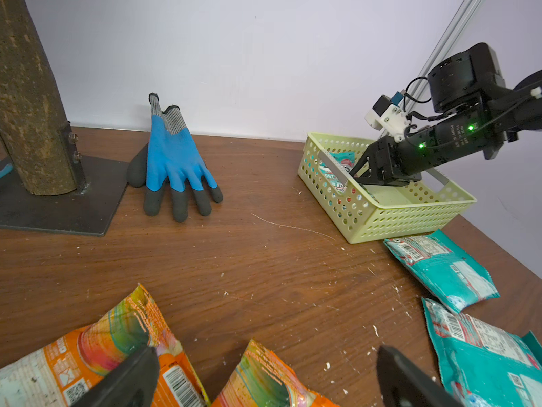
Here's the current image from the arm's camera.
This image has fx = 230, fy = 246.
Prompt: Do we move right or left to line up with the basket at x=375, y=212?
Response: right

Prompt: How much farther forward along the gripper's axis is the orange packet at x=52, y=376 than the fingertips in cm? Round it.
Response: 3

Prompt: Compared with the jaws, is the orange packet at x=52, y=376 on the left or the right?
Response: left

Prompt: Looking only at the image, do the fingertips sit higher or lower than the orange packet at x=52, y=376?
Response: higher

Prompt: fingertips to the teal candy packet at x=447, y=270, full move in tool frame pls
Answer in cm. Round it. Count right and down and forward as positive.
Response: [+28, +13, +22]

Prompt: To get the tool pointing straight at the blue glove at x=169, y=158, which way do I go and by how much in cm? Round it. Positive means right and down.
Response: [-14, -1]

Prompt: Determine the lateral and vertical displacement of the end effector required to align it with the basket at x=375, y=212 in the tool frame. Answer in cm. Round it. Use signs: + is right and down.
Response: [+16, +5]

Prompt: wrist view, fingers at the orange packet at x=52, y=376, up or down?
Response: down

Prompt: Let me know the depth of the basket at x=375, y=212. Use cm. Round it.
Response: 33

